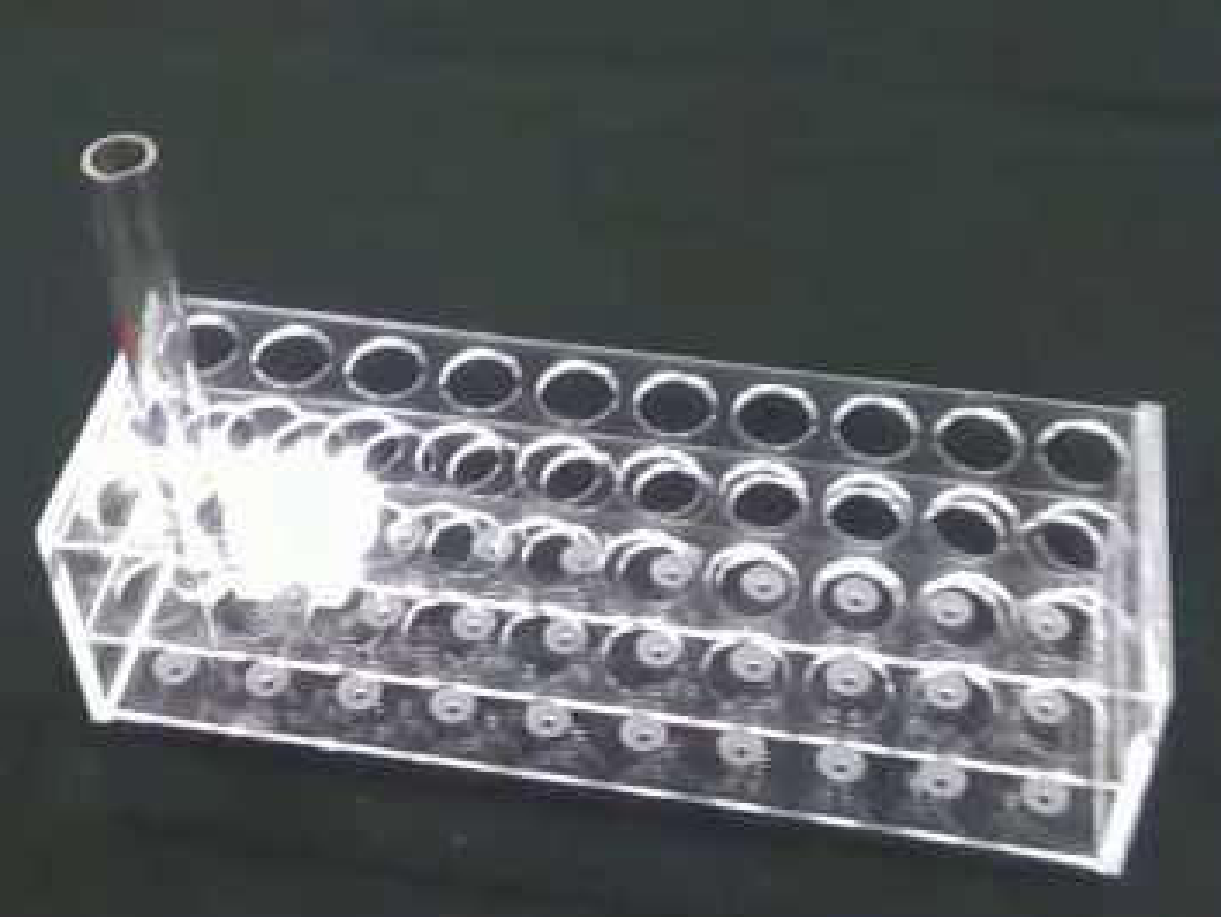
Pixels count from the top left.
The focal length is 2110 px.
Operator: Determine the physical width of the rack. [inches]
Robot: 4.1
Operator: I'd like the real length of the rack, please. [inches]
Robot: 9.8
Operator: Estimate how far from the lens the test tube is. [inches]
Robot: 18.4
